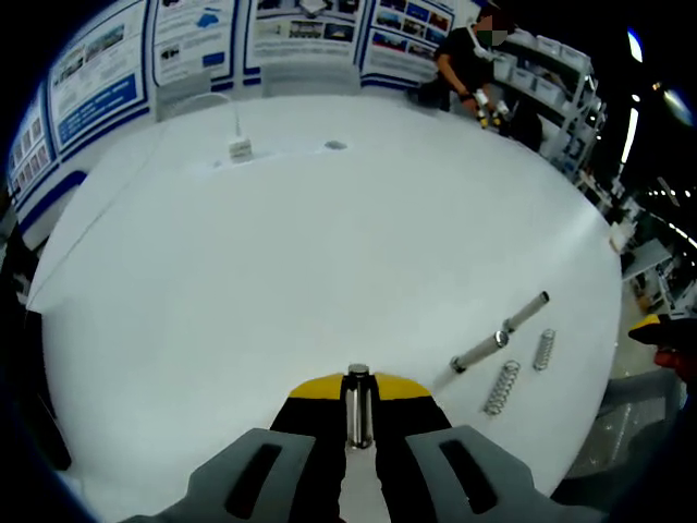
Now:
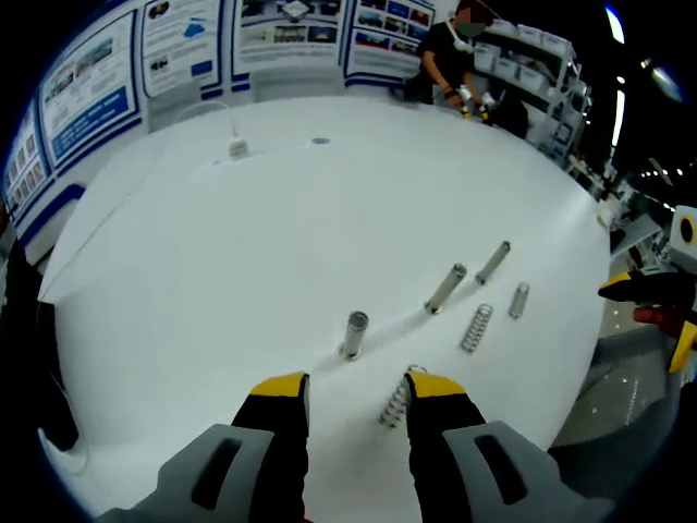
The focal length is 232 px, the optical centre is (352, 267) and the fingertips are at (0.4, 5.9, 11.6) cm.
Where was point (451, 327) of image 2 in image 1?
[477, 386]
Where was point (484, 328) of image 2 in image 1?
[510, 387]
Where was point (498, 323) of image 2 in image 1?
[522, 377]
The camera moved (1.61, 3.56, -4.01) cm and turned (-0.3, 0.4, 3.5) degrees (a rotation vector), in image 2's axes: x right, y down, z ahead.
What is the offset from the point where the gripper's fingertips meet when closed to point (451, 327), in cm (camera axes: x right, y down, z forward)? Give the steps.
Match in image 1: (477, 386)
Lens distortion: too large to triangulate
Depth by eye ~ 19.3 cm
Right of the camera ~ 9.0 cm
Down from the camera ~ 5.5 cm
From the fingertips = (right, down, depth) - fingertips = (9.0, 5.5, 19.3) - (0.4, 5.9, 11.6) = (8.6, -0.4, 7.7) cm
Between the fingers? no
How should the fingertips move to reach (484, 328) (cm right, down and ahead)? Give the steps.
Match in image 1: (510, 387)
Lens distortion: too large to triangulate
Depth by eye ~ 18.7 cm
Right of the camera ~ 12.4 cm
Down from the camera ~ 5.8 cm
From the fingertips = (right, down, depth) - fingertips = (12.4, 5.8, 18.7) - (0.4, 5.9, 11.6) = (12.0, -0.1, 7.1) cm
Between the fingers? no
